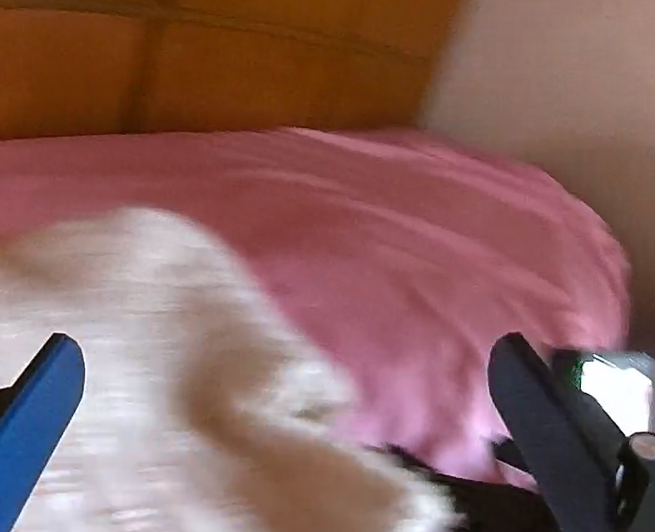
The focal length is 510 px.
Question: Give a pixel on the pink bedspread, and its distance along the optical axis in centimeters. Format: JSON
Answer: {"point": [407, 208], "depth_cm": 62.2}

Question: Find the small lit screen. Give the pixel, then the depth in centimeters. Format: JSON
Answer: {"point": [617, 384], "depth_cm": 21.4}

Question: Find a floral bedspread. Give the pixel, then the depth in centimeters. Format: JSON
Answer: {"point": null, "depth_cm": null}

